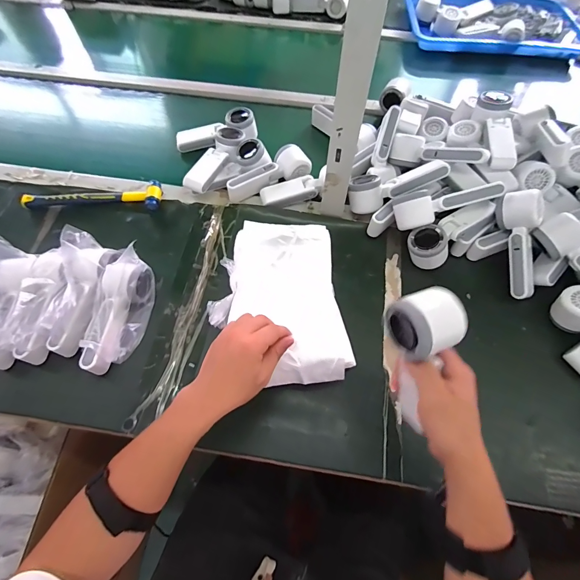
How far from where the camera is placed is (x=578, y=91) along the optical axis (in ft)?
3.177

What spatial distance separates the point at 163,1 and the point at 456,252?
44.85 inches

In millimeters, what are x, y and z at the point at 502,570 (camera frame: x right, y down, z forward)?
(178, 236, 286)

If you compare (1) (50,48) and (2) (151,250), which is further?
(1) (50,48)

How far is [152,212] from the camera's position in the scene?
0.632 metres

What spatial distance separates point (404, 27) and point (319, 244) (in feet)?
2.772

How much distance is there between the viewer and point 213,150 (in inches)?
25.61

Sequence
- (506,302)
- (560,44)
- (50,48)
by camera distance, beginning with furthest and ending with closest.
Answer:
(50,48) > (560,44) > (506,302)

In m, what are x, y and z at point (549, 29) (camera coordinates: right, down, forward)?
(0.696, -0.698, 0.913)

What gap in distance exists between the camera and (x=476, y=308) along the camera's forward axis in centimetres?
57.4

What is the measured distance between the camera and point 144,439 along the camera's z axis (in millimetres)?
356

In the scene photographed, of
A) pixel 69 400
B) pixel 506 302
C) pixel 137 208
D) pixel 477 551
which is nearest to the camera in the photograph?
pixel 477 551

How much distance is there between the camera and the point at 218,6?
3.387ft

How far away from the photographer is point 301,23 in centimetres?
98.8

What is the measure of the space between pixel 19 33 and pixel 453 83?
168.3 cm

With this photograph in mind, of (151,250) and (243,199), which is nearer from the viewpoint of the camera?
(151,250)

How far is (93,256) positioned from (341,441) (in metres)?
0.447

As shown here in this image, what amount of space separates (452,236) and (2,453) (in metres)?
0.919

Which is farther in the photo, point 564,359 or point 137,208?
point 137,208

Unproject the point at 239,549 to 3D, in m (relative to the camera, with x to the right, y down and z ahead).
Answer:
(-0.078, 0.399, 0.523)

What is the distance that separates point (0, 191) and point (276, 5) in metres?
0.880

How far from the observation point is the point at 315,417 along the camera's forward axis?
18.30 inches

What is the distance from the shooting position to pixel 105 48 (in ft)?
3.755
